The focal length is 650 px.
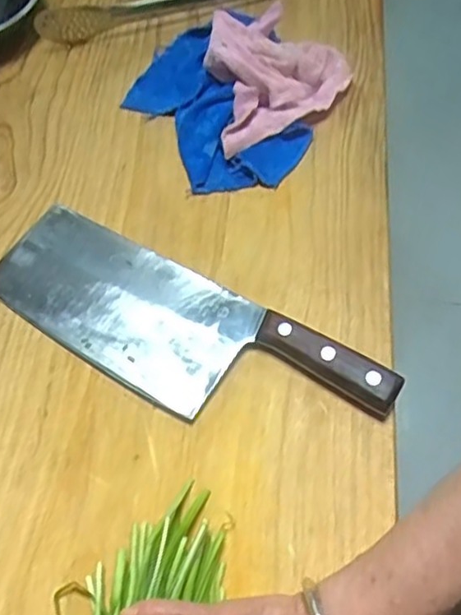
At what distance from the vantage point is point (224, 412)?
481mm

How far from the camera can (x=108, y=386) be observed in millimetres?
501

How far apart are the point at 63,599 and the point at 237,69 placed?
0.465 meters

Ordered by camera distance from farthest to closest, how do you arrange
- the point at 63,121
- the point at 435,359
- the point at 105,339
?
the point at 435,359
the point at 63,121
the point at 105,339

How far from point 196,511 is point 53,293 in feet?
0.725

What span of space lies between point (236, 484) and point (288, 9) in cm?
52.5

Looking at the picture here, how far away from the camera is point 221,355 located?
0.493 meters

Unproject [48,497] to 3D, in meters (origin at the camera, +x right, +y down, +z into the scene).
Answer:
(-0.130, 0.136, 0.459)

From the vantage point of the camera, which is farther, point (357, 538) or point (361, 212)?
point (361, 212)

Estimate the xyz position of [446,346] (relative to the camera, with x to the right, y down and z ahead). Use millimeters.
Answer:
(550, 100, 1630)

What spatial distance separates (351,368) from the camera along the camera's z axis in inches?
18.39

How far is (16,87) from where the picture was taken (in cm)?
68.6

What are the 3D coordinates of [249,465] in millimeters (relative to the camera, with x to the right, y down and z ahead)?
(14, 114, 461)

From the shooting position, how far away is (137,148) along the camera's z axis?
2.055ft

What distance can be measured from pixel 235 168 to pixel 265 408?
23.3 centimetres

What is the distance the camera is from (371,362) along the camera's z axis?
0.472 m

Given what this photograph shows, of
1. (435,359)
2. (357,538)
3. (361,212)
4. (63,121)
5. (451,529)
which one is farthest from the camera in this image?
(435,359)

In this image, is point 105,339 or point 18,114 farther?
point 18,114

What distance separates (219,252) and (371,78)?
25.3 centimetres

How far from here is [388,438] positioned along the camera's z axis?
1.507ft

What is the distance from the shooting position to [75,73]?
69.0 cm

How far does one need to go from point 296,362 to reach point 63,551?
0.212 meters

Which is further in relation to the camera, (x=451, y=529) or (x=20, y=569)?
(x=20, y=569)
